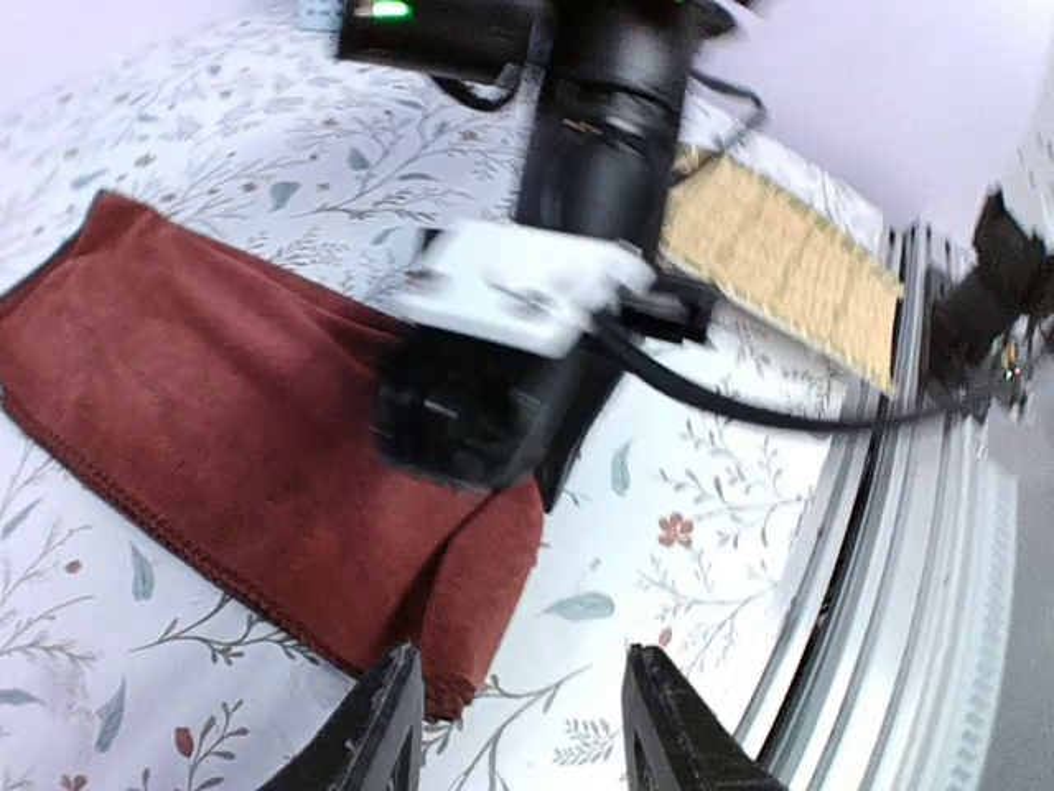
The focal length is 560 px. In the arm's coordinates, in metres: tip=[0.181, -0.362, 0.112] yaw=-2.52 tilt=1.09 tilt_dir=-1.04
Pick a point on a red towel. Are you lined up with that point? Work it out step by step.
Red towel: at (200, 379)
Spot straight below the gripper: (474, 708)
Error right in the picture ≈ -0.127 m
Error up in the picture ≈ 0.118 m
Picture right, in the arm's axes = (cos(yaw), sin(yaw)) = (cos(-2.52), sin(-2.52)) = (-0.813, -0.582)
Picture up, in the arm's axes = (-sin(yaw), cos(yaw)) = (0.582, -0.813)
Move = error right × picture right + error up × picture up = -0.127 × (-0.813, -0.582) + 0.118 × (0.582, -0.813) = (0.172, -0.022) m
Goal = tip + move = (0.181, -0.362) + (0.172, -0.022) = (0.353, -0.384) m
Length of the move = √(0.172² + (-0.022)²) = 0.173 m
Lined up (within 0.02 m)? 0.173 ≥ 0.02, so no
